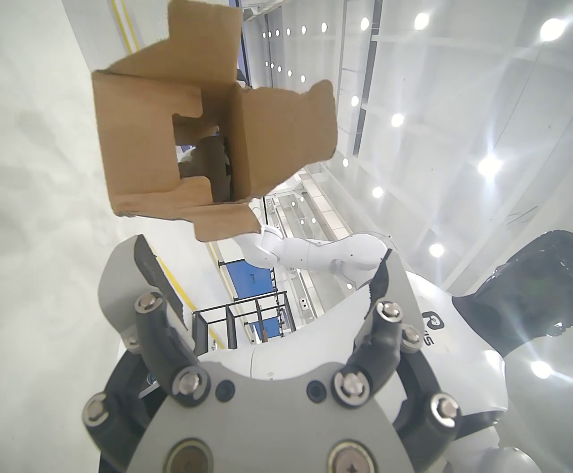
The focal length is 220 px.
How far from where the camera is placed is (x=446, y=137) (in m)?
3.357

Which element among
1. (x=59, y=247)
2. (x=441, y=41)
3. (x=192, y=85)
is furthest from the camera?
(x=441, y=41)

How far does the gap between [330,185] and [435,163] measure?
2963 millimetres

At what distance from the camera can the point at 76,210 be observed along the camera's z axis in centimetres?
30.6

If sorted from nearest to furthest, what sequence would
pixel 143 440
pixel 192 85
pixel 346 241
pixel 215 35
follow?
1. pixel 143 440
2. pixel 215 35
3. pixel 192 85
4. pixel 346 241

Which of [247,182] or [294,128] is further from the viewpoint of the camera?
[247,182]

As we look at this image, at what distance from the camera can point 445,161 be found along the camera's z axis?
3484mm

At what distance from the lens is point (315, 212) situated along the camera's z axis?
6.588 meters

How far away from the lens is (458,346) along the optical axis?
308mm

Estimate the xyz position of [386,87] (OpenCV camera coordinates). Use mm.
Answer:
(2204, -3004, 4028)

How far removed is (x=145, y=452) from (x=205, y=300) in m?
3.150

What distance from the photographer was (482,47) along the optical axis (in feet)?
8.276

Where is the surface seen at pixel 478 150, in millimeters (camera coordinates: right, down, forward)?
(3118, -1364, 3044)

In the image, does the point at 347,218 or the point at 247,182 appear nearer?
the point at 247,182

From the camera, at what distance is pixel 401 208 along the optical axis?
4.508 meters

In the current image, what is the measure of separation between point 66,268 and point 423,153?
4903mm

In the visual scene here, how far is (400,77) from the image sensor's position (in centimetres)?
371.6

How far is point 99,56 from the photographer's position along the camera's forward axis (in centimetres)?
143.4

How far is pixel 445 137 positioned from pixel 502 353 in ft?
14.113

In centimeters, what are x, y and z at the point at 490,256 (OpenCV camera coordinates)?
(356.7, 26.8, 331.4)

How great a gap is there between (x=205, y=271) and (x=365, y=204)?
422.6 centimetres

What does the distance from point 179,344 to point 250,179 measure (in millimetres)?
102

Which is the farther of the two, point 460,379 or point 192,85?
point 460,379
